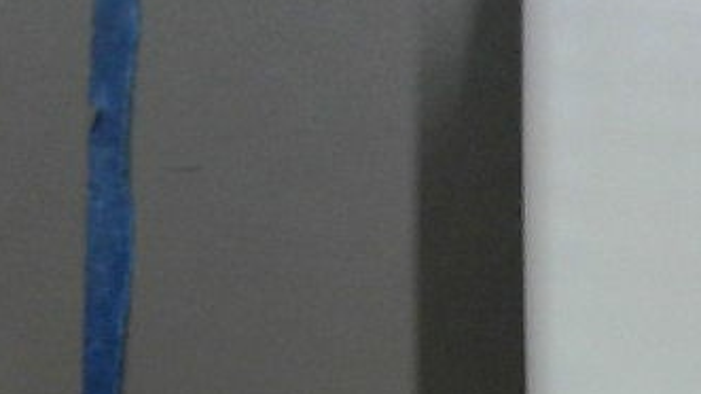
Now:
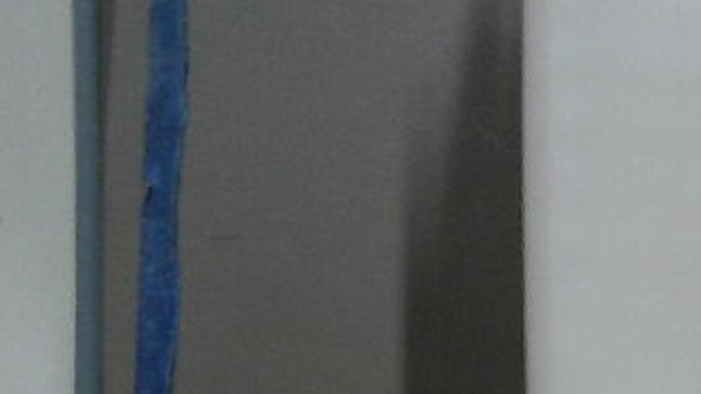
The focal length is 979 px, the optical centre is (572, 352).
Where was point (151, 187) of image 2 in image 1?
[99, 110]
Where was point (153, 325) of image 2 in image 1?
[104, 268]
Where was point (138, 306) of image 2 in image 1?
[86, 246]
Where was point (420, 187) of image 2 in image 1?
[408, 113]
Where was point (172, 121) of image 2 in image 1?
[124, 35]
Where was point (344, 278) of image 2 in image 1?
[322, 216]
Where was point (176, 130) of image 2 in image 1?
[129, 45]
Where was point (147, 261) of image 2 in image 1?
[96, 195]
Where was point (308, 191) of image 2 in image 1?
[280, 117]
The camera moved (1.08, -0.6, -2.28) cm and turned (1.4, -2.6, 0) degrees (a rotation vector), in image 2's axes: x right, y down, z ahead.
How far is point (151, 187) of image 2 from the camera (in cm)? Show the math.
Match in image 1: (99, 110)
Lens distortion: small
Without the rotation = (99, 110) rotated by (-1.4, 2.6, 0) degrees = (155, 140)
Disparity in y = 140 − 187 = -47 px
Pixels from centre = 140 − 352 = -212 px
Depth = (focal length × move down − pixels from centre × move ahead) / disparity = (979 × (-0.6) − (-212) × (-2.28)) / (-47) = (-587.4 − 483.36) / (-47) = -1070.76 / (-47) = 22.8 cm
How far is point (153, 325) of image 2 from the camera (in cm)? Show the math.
Match in image 1: (104, 268)
Lens distortion: small
Without the rotation = (104, 268) rotated by (-1.4, 2.6, 0) degrees = (158, 294)
Disparity in y = 294 − 325 = -31 px
Pixels from centre = 294 − 352 = -58 px
Depth = (focal length × move down − pixels from centre × move ahead) / disparity = (979 × (-0.6) − (-58) × (-2.28)) / (-31) = (-587.4 − 132.24) / (-31) = -719.64 / (-31) = 23.2 cm
